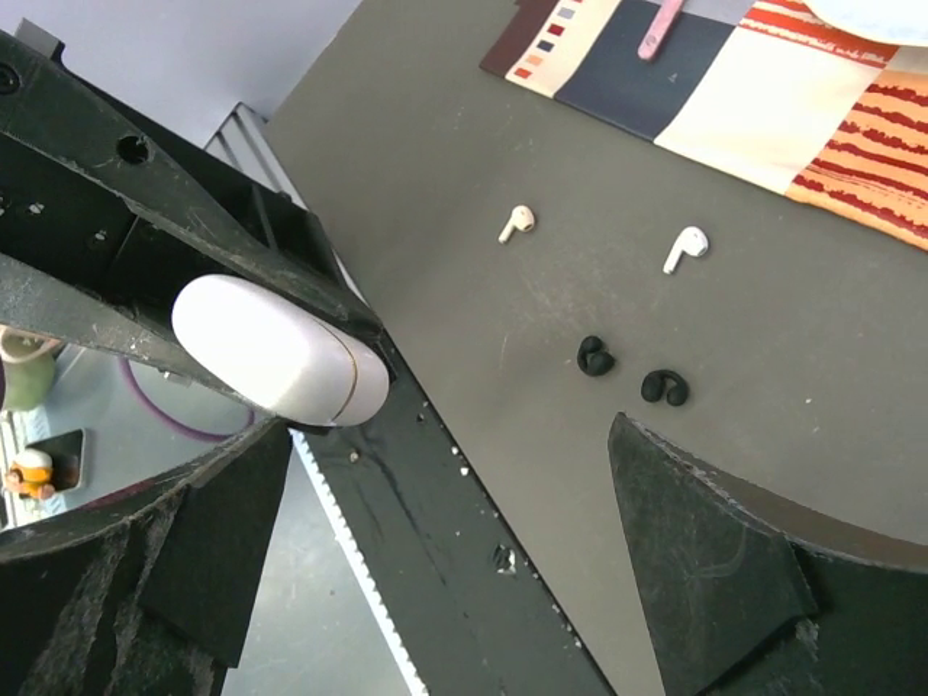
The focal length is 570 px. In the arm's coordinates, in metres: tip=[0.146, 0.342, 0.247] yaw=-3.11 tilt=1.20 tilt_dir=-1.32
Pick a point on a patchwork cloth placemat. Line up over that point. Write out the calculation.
Patchwork cloth placemat: at (727, 102)
Where the gripper would land: (644, 474)
Offset right in the picture ≈ 0.074 m
Offset up in the picture ≈ 0.230 m
Picture right, in the arm's axes = (cos(yaw), sin(yaw)) = (cos(-3.11), sin(-3.11)) = (-1.000, -0.032)
Picture up, in the arm's axes = (-sin(yaw), cos(yaw)) = (0.032, -1.000)
Move = offset right * picture right + offset up * picture up = 0.074 * (-1.000, -0.032) + 0.230 * (0.032, -1.000) = (-0.067, -0.232) m
Goal = tip + move = (0.146, 0.342) + (-0.067, -0.232) = (0.079, 0.110) m
Distance to move = sqrt((-0.067)^2 + (-0.232)^2) = 0.241 m
Already lined up (within 0.02 m)? 0.241 >= 0.02, so no
